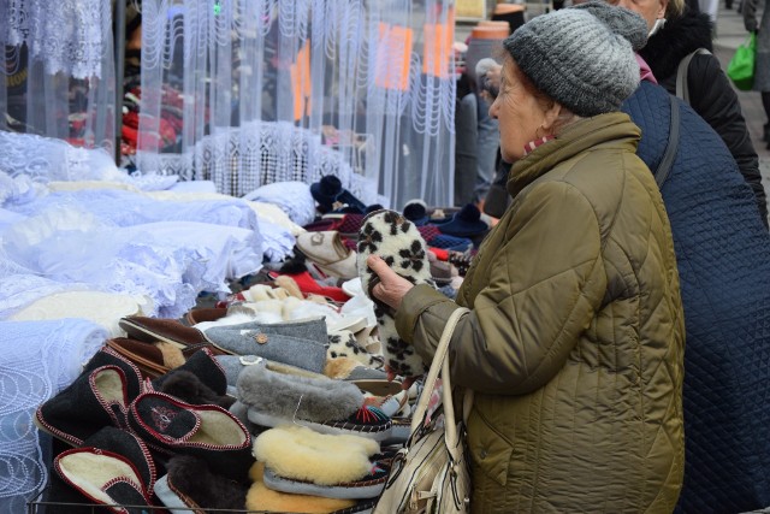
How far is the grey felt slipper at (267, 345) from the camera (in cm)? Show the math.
Edge pixels: (207, 340), (328, 334)
True size across the line of sight: about 38.3 cm
Apparent size = sqrt((328 - 207)^2 + (340 - 334)^2) = 121 px
Focal length: about 1050 px
Depth = focal length * true size / apparent size = 1050 * 38.3 / 121 = 332.4 cm
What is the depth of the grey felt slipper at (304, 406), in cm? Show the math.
Edge pixels: (236, 399), (388, 417)
True size across the line of sight: about 39.0 cm
Apparent size = sqrt((388 - 236)^2 + (417 - 399)^2) = 153 px
Depth = focal length * true size / apparent size = 1050 * 39.0 / 153 = 267.6 cm
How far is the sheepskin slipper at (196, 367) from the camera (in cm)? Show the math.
Edge pixels: (153, 380), (227, 386)
True size across the line of sight: about 20.6 cm
Apparent size = sqrt((227 - 153)^2 + (386 - 380)^2) = 74 px
Depth = focal length * true size / apparent size = 1050 * 20.6 / 74 = 292.3 cm
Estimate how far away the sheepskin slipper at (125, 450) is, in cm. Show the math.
Edge pixels: (85, 441), (152, 490)
True size across the line of sight: about 20.1 cm
Apparent size = sqrt((152 - 85)^2 + (490 - 441)^2) = 83 px
Depth = focal length * true size / apparent size = 1050 * 20.1 / 83 = 254.3 cm
